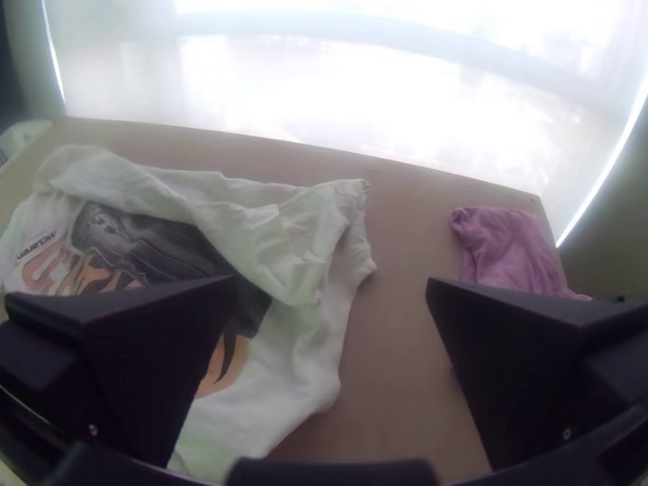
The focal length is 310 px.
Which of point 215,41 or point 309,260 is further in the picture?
point 215,41

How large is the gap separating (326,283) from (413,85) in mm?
474

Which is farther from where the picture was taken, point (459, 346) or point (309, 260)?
point (309, 260)

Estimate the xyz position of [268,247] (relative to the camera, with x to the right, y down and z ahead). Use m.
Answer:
(-0.057, 0.006, 0.317)

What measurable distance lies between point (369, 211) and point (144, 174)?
0.335 m

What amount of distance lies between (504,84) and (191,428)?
2.374 ft

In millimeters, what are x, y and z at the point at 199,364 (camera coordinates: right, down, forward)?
(-37, 37, 83)

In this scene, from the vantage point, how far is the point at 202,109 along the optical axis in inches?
29.86

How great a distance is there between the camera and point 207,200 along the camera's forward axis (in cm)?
41.1

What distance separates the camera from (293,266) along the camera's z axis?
28.8cm

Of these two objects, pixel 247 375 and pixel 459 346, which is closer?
pixel 459 346

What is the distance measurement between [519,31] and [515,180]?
0.368 metres

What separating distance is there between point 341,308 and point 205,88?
2.284 feet

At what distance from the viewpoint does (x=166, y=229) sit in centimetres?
36.0

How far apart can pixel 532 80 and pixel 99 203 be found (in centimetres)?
83.4

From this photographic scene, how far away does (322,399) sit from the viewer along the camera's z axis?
0.777 feet

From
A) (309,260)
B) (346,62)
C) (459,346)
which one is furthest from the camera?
(346,62)

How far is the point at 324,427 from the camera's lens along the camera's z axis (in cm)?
24.2

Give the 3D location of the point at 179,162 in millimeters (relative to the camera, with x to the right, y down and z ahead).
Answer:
(-247, -131, 473)

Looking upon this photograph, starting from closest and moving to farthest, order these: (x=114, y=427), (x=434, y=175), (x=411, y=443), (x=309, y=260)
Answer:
(x=114, y=427) < (x=411, y=443) < (x=309, y=260) < (x=434, y=175)

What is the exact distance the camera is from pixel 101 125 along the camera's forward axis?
1.864 feet

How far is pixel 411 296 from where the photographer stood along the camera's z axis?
1.092ft

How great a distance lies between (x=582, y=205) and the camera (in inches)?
24.90
